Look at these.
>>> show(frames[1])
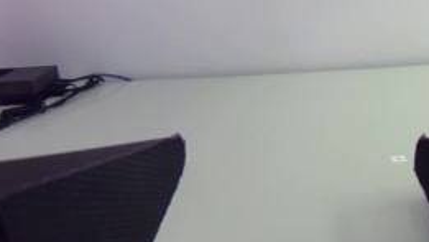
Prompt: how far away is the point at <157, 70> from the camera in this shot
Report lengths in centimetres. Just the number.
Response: 84.5

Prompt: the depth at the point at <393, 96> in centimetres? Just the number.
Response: 59.1

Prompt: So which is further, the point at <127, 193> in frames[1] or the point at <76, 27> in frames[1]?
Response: point at <76, 27> in frames[1]

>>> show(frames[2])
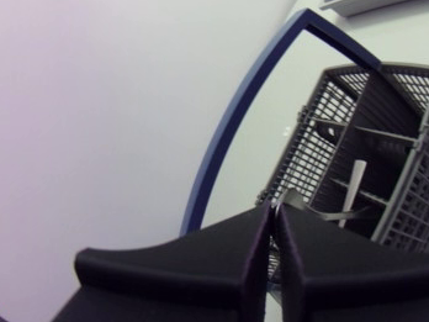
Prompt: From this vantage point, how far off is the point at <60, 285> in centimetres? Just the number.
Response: 68.5

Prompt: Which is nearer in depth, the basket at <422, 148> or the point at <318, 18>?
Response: basket at <422, 148>

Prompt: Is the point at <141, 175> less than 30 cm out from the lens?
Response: no

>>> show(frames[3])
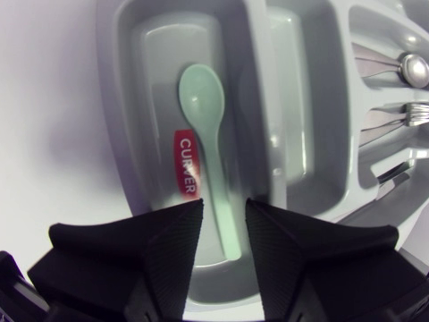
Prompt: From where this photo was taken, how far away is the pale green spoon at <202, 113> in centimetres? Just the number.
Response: 10.8

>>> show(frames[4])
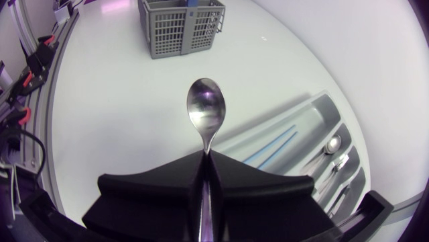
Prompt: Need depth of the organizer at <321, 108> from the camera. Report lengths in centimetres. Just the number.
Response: 31.3

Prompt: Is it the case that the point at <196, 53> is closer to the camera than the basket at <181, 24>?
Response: no

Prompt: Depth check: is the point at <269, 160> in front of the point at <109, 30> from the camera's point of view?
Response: yes

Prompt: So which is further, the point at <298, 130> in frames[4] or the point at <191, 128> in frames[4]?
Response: point at <298, 130> in frames[4]

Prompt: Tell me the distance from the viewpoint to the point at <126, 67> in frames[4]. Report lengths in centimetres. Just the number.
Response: 27.2

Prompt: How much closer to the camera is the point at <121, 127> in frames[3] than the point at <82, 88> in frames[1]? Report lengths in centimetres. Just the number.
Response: 72.2

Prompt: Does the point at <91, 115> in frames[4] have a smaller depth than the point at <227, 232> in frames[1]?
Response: yes

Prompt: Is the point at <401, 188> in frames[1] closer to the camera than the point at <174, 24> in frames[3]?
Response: no

